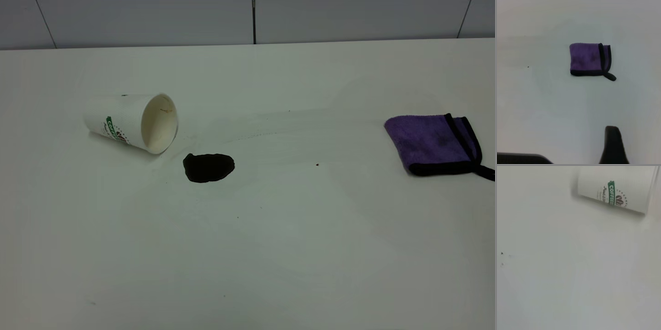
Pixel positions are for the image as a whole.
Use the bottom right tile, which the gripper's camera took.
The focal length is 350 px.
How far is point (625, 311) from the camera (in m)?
0.518
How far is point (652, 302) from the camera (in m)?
0.523
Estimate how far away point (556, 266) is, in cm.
55.5
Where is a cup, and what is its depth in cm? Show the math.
Pixel: (616, 188)
Opposite edges: (580, 168), (651, 186)
Span in the image = sqrt((651 - 580)**2 + (186 - 168)**2) = 73 px
Actual span ~ 12.3 cm
Distance from the camera = focal length * actual span / span in the image = 350 * 12.3 / 73 = 59.0 cm
